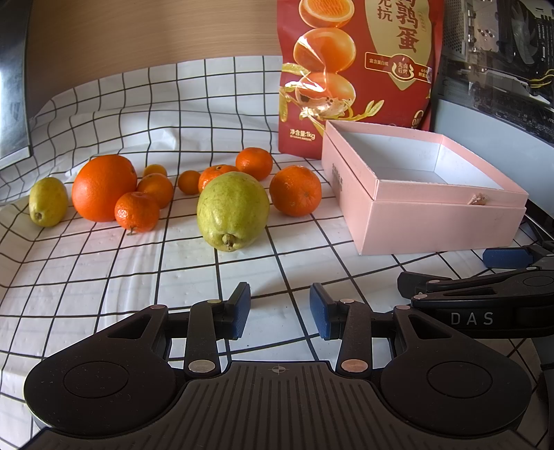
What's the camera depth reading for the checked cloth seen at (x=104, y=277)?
Roughly 181 millimeters.
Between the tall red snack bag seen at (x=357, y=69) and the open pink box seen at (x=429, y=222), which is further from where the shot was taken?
The tall red snack bag.
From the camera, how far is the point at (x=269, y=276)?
Roughly 190 millimeters.
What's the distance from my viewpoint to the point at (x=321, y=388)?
Roughly 52 millimeters.
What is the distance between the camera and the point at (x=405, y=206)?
Roughly 178 millimeters.
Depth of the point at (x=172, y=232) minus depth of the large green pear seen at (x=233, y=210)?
Roughly 52 millimeters.
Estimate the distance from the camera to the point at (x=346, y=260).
Roughly 204 millimeters.
